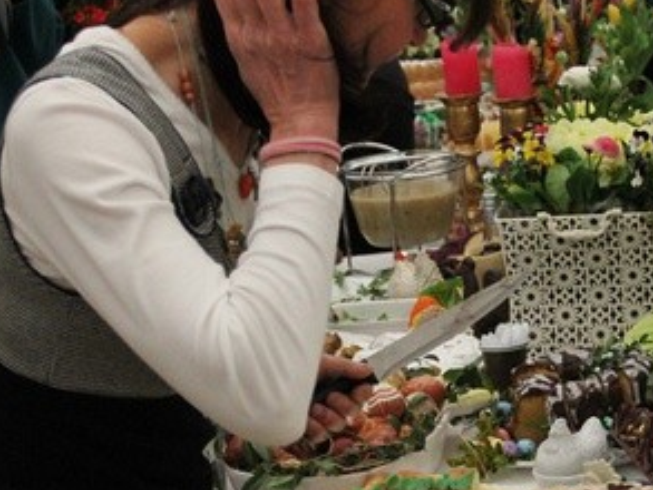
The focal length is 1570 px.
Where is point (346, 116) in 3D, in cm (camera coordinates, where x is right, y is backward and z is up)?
(2, -128, 10)

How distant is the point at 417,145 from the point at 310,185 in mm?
2502

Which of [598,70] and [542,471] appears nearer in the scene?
[542,471]

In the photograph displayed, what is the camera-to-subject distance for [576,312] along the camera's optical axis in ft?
6.77

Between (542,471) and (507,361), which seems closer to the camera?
(542,471)

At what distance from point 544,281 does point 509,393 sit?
0.77ft

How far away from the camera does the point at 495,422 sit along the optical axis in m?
1.81

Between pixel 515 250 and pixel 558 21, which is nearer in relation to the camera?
pixel 515 250

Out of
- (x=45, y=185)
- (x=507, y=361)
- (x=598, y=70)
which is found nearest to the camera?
(x=45, y=185)

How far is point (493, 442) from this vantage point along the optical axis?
1.76 metres

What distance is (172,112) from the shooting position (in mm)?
1137

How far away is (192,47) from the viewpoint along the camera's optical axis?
1172 millimetres

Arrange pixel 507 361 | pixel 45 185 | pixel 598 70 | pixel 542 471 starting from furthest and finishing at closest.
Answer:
1. pixel 598 70
2. pixel 507 361
3. pixel 542 471
4. pixel 45 185

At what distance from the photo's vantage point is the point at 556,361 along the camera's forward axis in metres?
1.83

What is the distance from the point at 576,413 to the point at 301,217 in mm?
725

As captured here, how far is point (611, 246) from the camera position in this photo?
2.04 m

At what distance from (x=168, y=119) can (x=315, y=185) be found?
128 mm

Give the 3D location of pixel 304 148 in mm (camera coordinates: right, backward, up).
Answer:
(-15, -1088, 67)

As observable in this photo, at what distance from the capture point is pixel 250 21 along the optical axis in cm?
110

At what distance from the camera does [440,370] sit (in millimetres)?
2071

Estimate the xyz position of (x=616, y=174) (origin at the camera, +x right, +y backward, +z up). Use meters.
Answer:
(0.38, -2.03, 0.09)

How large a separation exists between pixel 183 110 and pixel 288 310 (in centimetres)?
20

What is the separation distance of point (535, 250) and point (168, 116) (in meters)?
1.01
